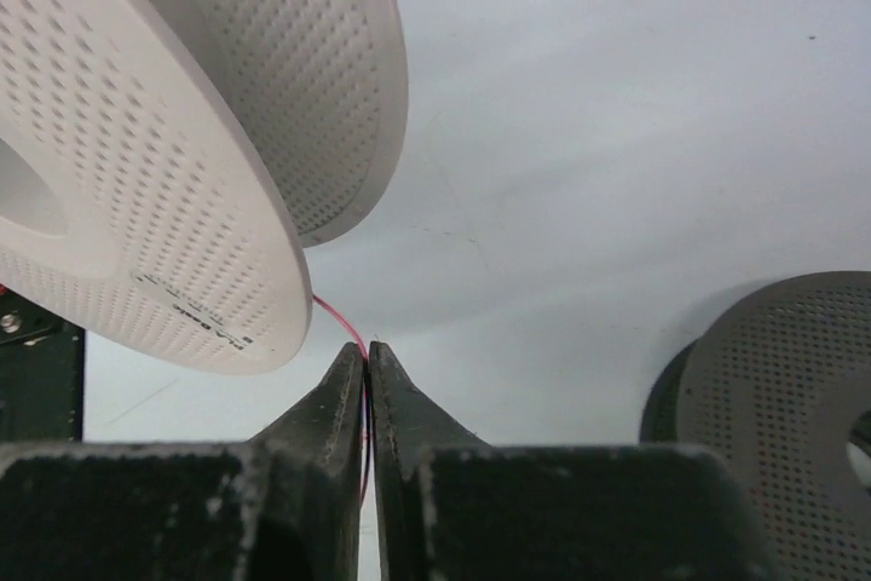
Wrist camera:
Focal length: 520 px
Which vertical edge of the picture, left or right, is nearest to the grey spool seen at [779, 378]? Right.
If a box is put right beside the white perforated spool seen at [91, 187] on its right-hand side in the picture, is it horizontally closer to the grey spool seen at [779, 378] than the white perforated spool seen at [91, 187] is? Yes.
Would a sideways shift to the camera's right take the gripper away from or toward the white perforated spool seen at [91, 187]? Away from.
